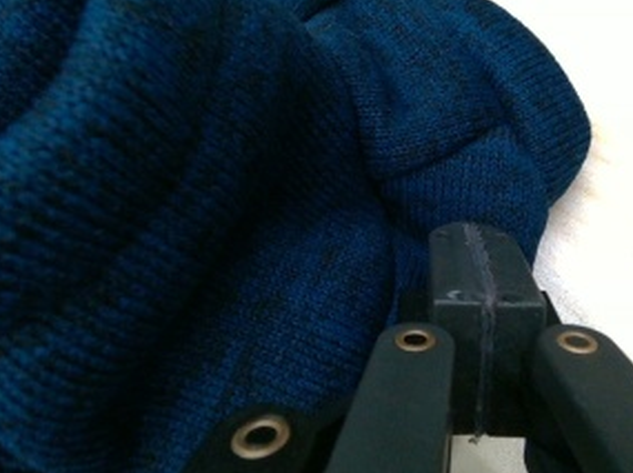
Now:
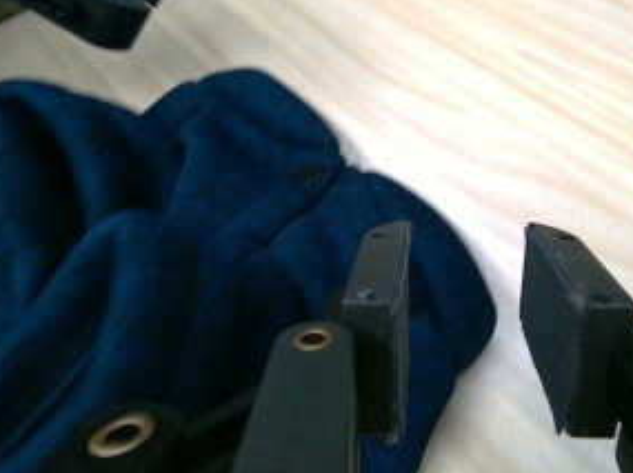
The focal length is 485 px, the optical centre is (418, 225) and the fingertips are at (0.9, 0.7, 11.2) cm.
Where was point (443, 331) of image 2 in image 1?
[529, 147]
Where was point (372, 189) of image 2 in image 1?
out of view
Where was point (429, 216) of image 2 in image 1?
[494, 11]
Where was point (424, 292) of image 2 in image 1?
[501, 102]
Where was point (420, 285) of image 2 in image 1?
[495, 95]
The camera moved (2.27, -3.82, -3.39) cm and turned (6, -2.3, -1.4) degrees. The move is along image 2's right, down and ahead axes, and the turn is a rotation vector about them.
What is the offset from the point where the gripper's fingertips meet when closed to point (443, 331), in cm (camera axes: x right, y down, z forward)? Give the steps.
Match in image 1: (529, 147)
Lens distortion: small
With the camera's turn undone = (529, 147) rotated by (-6, 2.3, 1.4) degrees = (550, 201)
Parallax in y = 201 - 331 = -130 px
Pixels from centre = 201 - 225 = -24 px
Depth = (focal length · move down - pixels from centre · move ahead) / parallax = (485 · (-3.82) - (-24) · (-3.39)) / (-130) = (-1852.7 - 81.36) / (-130) = -1934.06 / (-130) = 14.9 cm
Right of the camera = (x - centre x) · depth / focal length = (443 - 418) · 14.9 / 485 = 0.8 cm
Down from the camera = (y - centre y) · depth / focal length = (331 - 225) · 14.9 / 485 = 3.3 cm
Offset = (right, down, depth) - fingertips = (0.8, 3.3, 14.9) - (0.9, 0.7, 11.2) = (-0.1, 2.6, 3.7) cm
Between the fingers? no
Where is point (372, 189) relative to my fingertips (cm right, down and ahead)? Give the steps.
Match in image 1: out of view, so can't triangulate
Estimated depth ≈ 18.4 cm
Right of the camera = (x - centre x) · depth / focal length = (372 - 418) · 18.4 / 485 = -1.7 cm
Down from the camera = (y - centre y) · depth / focal length = (189 - 225) · 18.4 / 485 = -1.4 cm
Offset = (right, down, depth) - fingertips = (-1.7, -1.4, 18.4) - (0.9, 0.7, 11.2) = (-2.6, -2.1, 7.2) cm
Between the fingers? no
